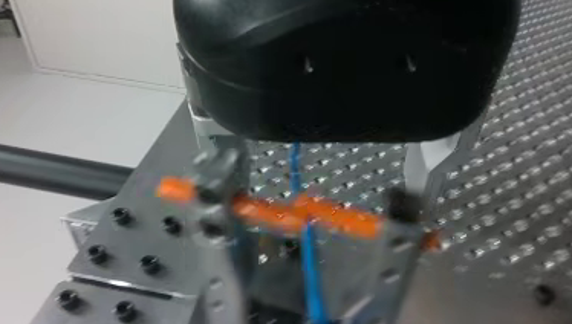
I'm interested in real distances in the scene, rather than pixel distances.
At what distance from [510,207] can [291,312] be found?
6.68 inches

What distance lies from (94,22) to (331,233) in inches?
59.35

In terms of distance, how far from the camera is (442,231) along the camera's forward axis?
28.8 cm

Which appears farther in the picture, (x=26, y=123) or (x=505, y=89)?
(x=26, y=123)

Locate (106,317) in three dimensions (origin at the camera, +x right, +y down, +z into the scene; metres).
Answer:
(-0.090, 0.078, 0.233)

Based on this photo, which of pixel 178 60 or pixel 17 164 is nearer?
pixel 17 164

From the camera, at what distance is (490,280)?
0.856 feet

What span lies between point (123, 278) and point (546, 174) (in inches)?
11.58

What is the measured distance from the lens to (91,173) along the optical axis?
1.164 feet

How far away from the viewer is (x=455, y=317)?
0.241m

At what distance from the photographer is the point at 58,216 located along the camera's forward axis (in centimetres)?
126.2

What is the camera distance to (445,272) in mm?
263

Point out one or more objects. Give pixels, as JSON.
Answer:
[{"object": "blue cable", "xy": [312, 281]}, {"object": "blurred orange bar", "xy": [309, 211]}]

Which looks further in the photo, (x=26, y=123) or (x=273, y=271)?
(x=26, y=123)

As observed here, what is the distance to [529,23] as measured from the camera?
55.3 cm

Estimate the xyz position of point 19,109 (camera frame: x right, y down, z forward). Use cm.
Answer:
(-87.3, -17.2, 154.4)

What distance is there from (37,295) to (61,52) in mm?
916

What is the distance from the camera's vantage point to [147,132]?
58.61 inches
